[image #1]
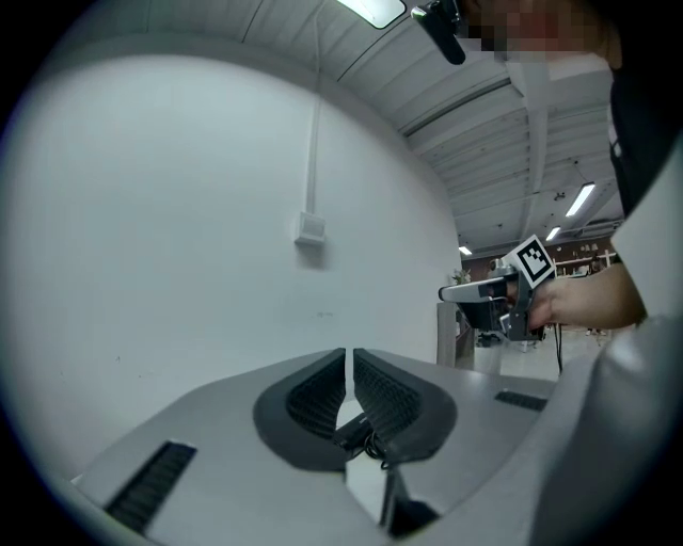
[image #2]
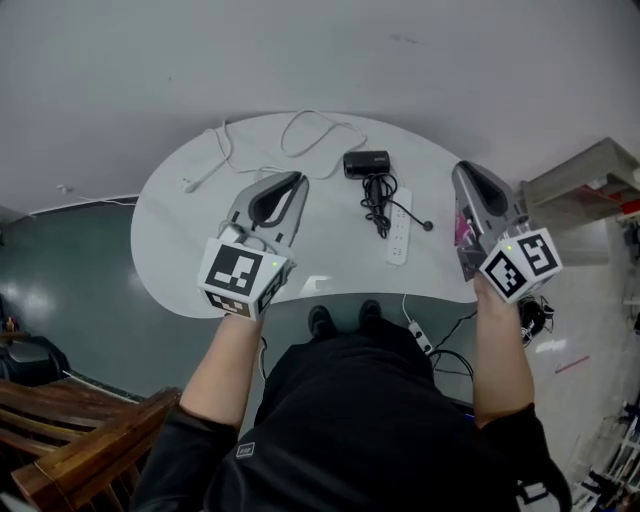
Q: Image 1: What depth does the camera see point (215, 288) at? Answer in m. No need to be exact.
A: Estimated at 0.33 m.
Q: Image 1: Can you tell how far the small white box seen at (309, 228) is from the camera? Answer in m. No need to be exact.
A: It's 0.46 m away.
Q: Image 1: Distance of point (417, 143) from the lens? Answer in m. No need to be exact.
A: That's 1.18 m.
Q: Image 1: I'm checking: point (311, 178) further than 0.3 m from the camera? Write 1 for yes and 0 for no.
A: 1
